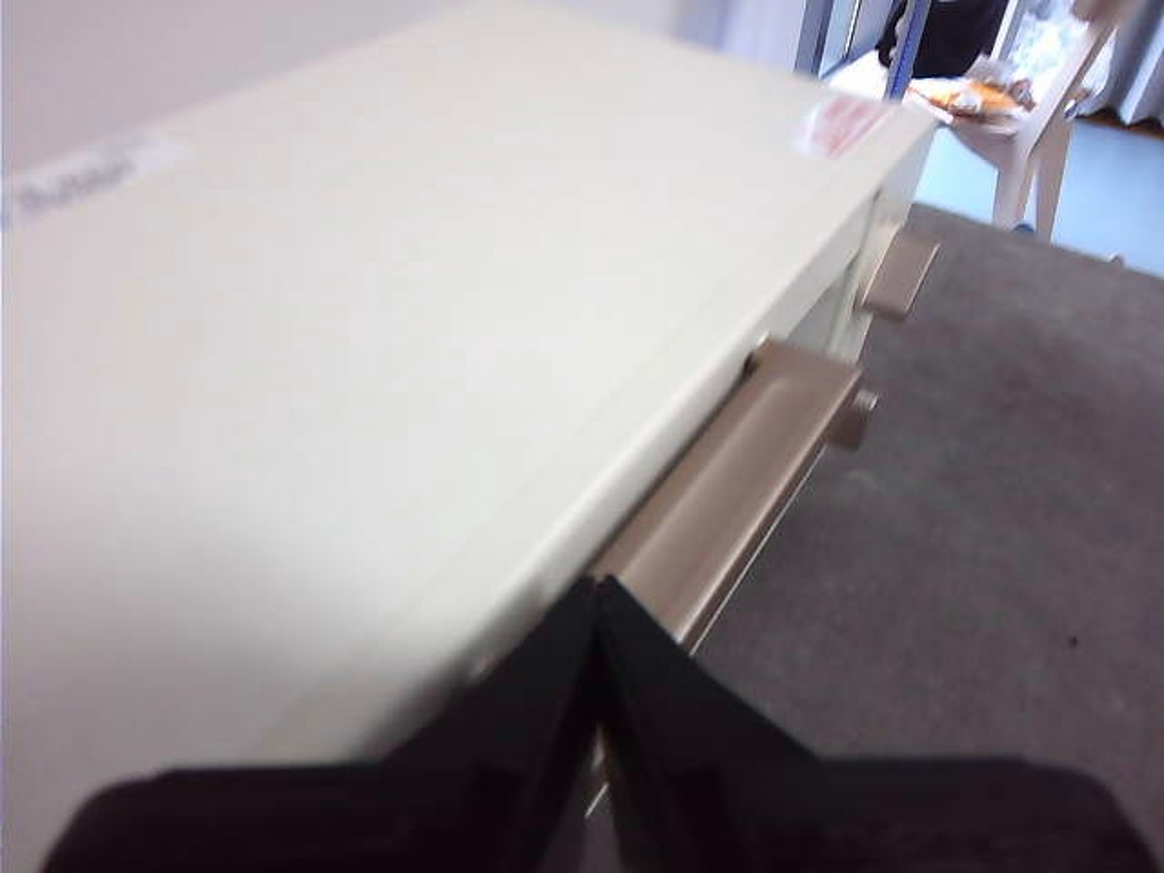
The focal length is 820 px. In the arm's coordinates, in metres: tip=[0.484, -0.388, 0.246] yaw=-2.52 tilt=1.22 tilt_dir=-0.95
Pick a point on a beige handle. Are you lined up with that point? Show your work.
Beige handle: at (732, 493)
Going straight down, the gripper lands at: (602, 680)
Error right in the image ~ 0.029 m
Error up in the image ~ 0.054 m
Image right, in the arm's axes = (cos(yaw), sin(yaw)) = (cos(-2.52), sin(-2.52)) = (-0.813, -0.582)
Image up, in the arm's axes = (-sin(yaw), cos(yaw)) = (0.582, -0.813)
Move = error right * image right + error up * image up = 0.029 * (-0.813, -0.582) + 0.054 * (0.582, -0.813) = (0.008, -0.061) m
Goal = tip + move = (0.484, -0.388) + (0.008, -0.061) = (0.492, -0.449) m
Length of the move = sqrt(0.008**2 + (-0.061)**2) = 0.062 m
Lined up (within 0.02 m)? 0.062 >= 0.02, so no
